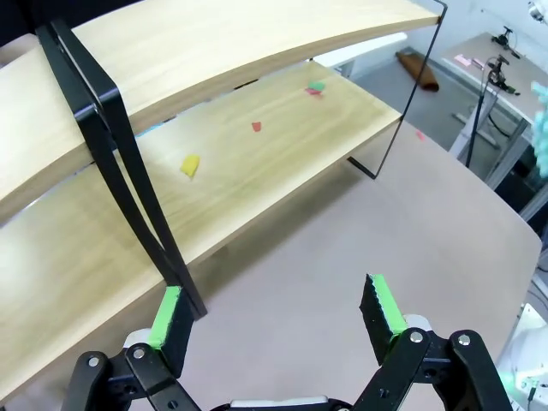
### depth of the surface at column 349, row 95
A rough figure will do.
0.47 m or so.

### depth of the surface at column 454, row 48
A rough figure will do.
1.25 m or so.

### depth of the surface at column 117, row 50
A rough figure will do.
0.19 m or so.

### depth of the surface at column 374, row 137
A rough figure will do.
0.43 m or so.

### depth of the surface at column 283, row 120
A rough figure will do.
0.42 m or so.

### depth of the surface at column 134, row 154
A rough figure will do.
0.16 m or so.

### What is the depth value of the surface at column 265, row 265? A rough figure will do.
Roughly 0.47 m from the viewpoint.

